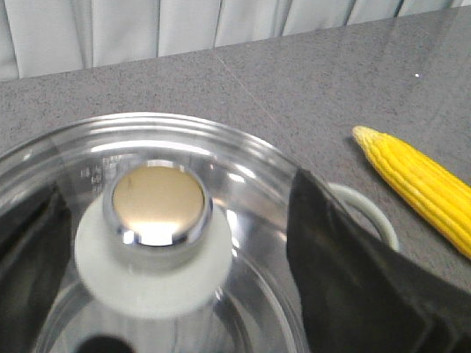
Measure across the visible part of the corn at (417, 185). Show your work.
Actual span ≈ 4.7 cm
Edges: (405, 200), (438, 164)
Span in pixels = √((438 - 405)² + (200 - 164)²) = 49 px
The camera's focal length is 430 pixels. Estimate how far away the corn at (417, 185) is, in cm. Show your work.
Distance from the camera = focal length × actual span / span in pixels = 430 × 4.7 / 49 = 41.2 cm
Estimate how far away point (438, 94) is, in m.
0.62
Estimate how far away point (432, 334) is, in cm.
6.3
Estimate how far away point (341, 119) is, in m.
0.55
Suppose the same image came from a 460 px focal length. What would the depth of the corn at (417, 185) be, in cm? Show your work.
Distance from the camera = focal length × actual span / span in pixels = 460 × 4.7 / 49 = 44.1 cm
